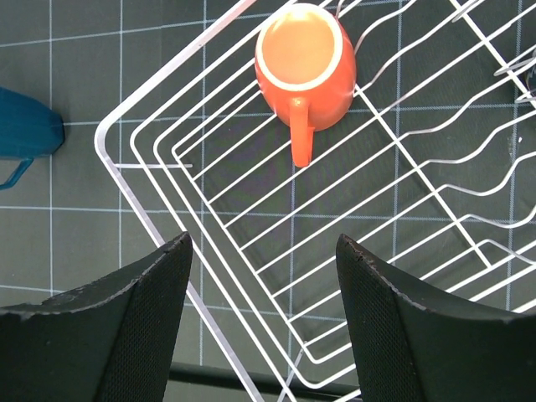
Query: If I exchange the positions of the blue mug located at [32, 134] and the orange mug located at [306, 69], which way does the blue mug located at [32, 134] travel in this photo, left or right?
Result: right
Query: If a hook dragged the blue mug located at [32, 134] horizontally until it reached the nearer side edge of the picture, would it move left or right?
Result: left
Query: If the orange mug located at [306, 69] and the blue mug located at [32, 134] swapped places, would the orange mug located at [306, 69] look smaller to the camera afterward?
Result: yes
